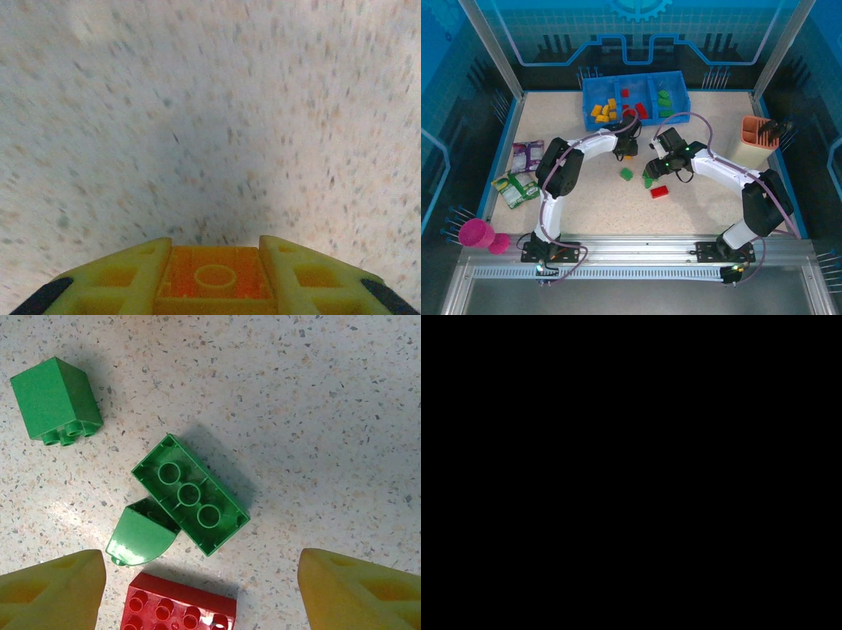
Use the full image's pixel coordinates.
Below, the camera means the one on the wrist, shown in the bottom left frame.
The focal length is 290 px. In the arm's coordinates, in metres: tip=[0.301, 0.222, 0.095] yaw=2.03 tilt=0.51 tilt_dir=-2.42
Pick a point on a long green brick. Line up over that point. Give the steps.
Long green brick: at (190, 495)
Spot straight below the gripper: (217, 524)
Error right in the image ≈ -0.015 m
Error up in the image ≈ 0.015 m
Image right, in the arm's axes = (cos(yaw), sin(yaw)) = (cos(2.03), sin(2.03)) = (-0.443, 0.896)
Image up, in the arm's axes = (-sin(yaw), cos(yaw)) = (-0.896, -0.443)
Move = error right * image right + error up * image up = -0.015 * (-0.443, 0.896) + 0.015 * (-0.896, -0.443) = (-0.007, -0.020) m
Goal = tip + move = (0.301, 0.222) + (-0.007, -0.020) = (0.294, 0.202) m
Length of the move = sqrt((-0.007)^2 + (-0.020)^2) = 0.021 m
Lined up before moving (within 0.02 m)? 0.021 >= 0.02, so no
